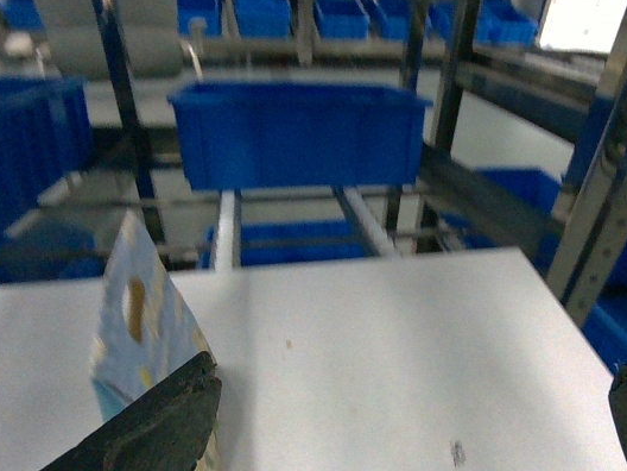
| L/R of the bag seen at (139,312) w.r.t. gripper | left |
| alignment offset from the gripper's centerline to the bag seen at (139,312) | left: 13.5 centimetres; down: 7.9 centimetres |
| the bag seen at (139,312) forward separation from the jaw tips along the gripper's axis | 12.7 centimetres |
